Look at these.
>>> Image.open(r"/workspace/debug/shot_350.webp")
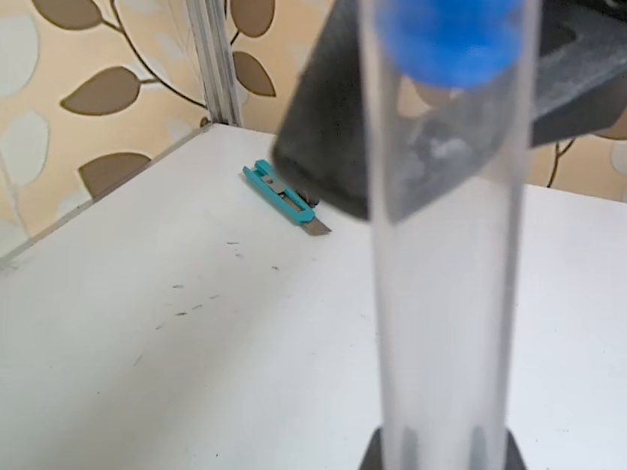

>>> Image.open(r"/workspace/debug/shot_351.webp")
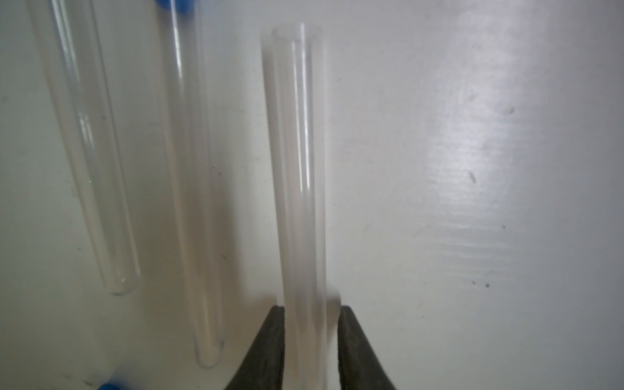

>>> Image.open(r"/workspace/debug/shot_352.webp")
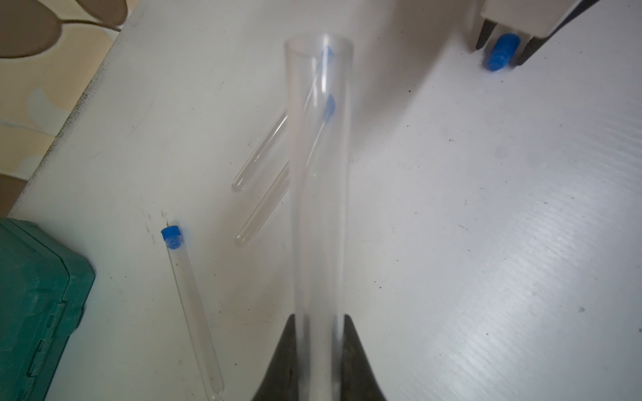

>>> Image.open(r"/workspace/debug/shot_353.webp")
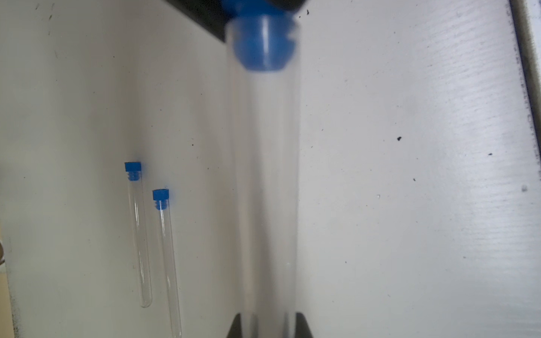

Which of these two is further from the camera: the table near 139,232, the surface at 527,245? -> The table near 139,232.
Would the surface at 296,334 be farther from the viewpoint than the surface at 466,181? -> No.
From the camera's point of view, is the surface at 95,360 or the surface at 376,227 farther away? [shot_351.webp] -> The surface at 95,360.
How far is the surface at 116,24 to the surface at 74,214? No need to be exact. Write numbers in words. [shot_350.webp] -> Twenty-two centimetres.
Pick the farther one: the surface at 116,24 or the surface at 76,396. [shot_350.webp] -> The surface at 116,24.
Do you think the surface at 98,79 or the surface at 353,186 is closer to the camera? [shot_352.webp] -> The surface at 353,186.
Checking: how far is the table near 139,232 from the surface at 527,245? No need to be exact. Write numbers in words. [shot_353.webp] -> Thirty-six centimetres.
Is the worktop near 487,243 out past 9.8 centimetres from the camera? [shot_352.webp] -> Yes.
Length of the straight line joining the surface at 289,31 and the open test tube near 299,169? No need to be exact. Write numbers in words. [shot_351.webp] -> Four centimetres.
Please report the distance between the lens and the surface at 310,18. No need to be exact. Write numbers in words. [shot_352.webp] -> Twenty-four centimetres.
